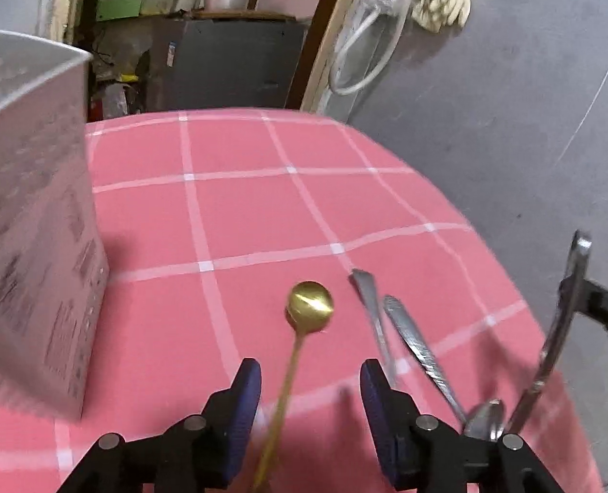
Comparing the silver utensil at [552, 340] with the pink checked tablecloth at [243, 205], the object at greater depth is the pink checked tablecloth.
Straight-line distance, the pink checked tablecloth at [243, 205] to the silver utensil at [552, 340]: 0.24 m.
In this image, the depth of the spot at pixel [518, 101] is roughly 0.46 m.
